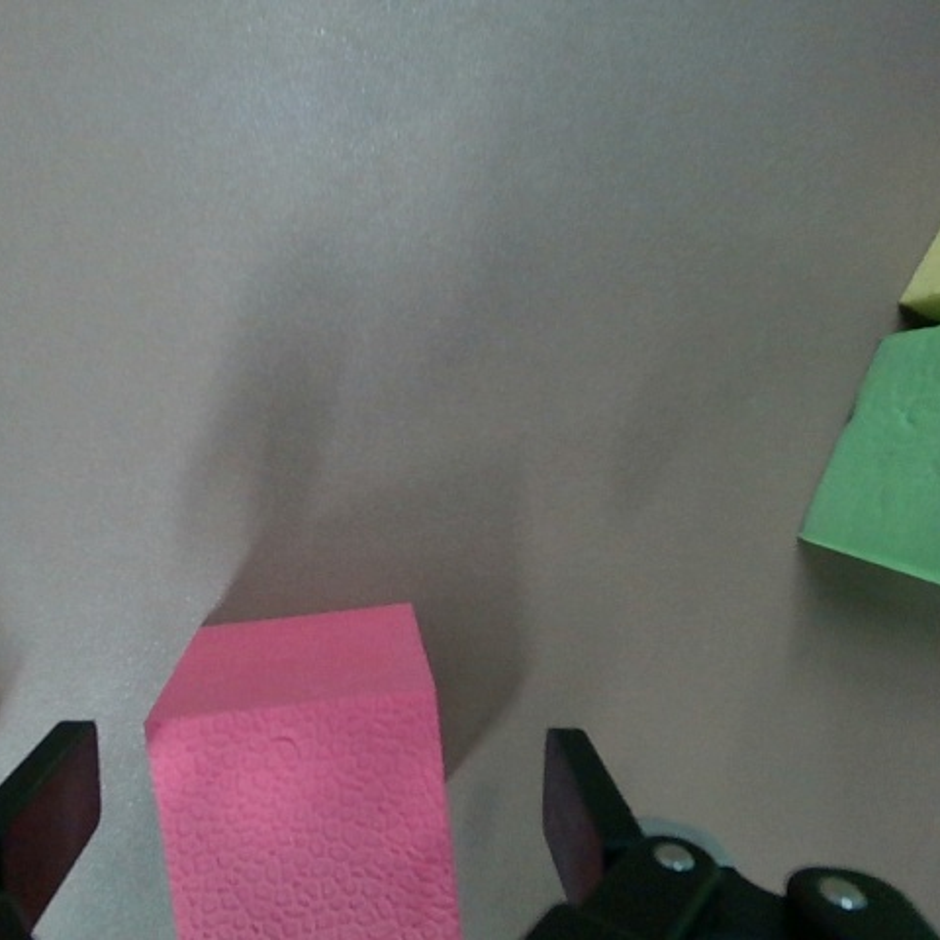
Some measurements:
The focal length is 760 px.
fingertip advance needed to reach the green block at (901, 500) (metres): 0.018
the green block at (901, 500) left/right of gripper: right
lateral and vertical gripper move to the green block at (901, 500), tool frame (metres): right by 0.135 and up by 0.056
